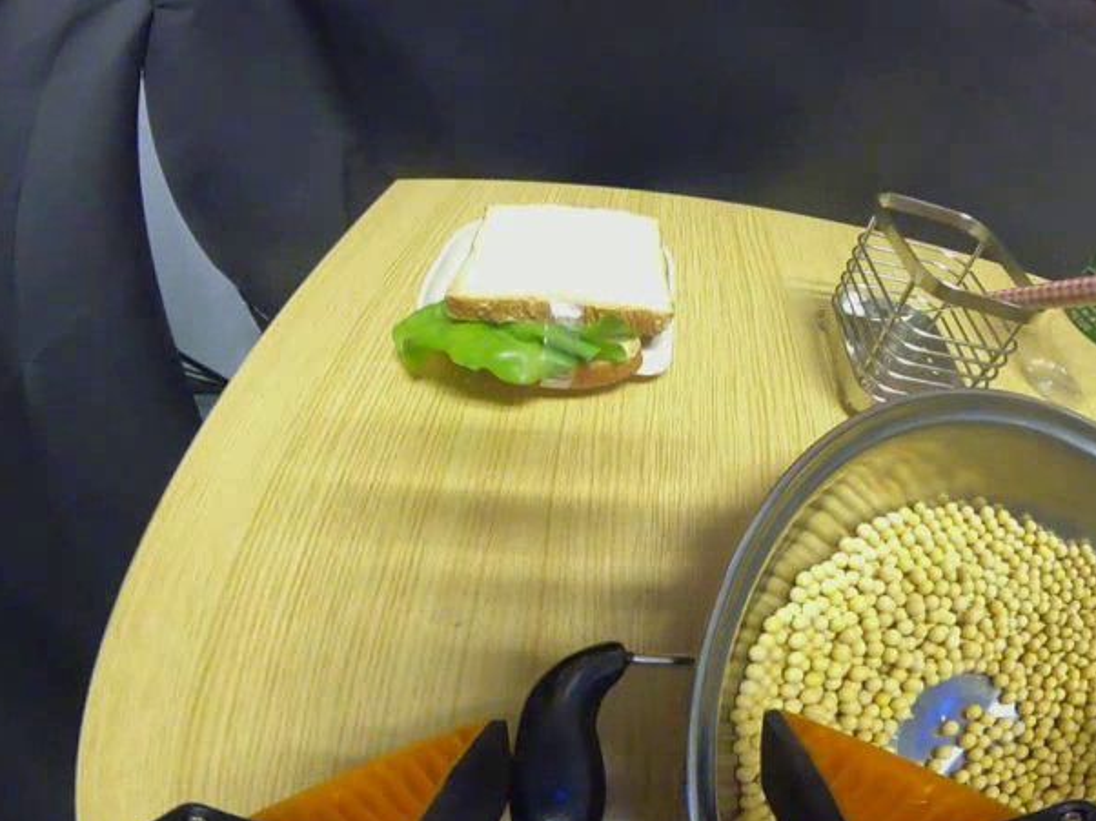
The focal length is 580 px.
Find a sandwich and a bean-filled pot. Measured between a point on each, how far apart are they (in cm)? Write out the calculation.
Sandwich: pixel (552, 310), depth ≈ 25.3 cm
Bean-filled pot: pixel (989, 446), depth ≈ 21.0 cm
Gap across the image ≈ 19.7 cm
Depth gap = 25.3 − 21.0 = 4.3 cm
Total distance = √(gap across the image² + depth gap²) = √(19.7² + 4.3²) = 20.2 cm
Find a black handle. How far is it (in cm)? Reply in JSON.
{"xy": [561, 765], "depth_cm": 12.2}
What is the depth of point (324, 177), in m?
0.468
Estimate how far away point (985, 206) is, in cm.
46.4
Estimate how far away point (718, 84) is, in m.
0.398
